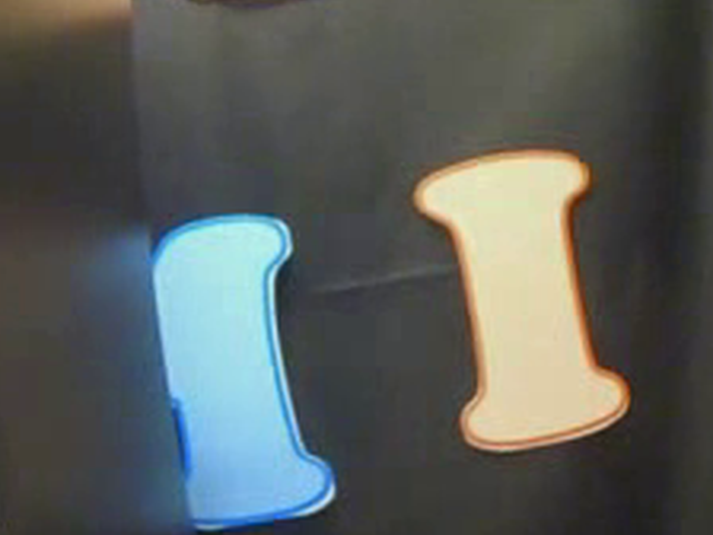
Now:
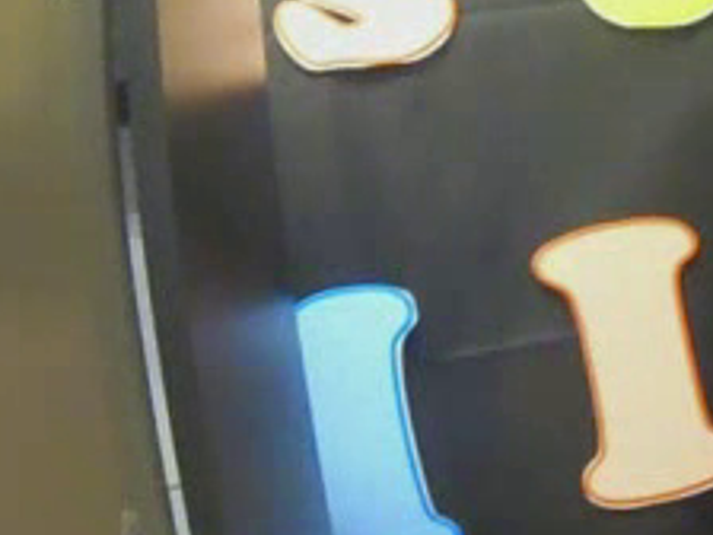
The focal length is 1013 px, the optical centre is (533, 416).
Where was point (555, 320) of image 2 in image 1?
[437, 254]
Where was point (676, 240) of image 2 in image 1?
[567, 175]
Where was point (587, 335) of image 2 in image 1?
[469, 271]
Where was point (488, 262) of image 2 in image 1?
[370, 195]
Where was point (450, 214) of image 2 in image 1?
[333, 145]
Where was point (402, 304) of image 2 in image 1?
[277, 236]
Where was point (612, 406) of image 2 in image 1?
[493, 345]
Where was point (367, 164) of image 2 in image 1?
[249, 93]
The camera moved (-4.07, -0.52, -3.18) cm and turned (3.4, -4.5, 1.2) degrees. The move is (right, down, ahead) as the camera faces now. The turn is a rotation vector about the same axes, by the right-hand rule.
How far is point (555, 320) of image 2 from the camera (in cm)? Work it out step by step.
In image 1: (437, 254)
Lens distortion: too large to triangulate
Estimated depth ~ 96.3 cm
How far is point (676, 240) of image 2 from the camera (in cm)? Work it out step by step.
In image 1: (567, 175)
Lens distortion: too large to triangulate
Estimated depth ~ 97.9 cm
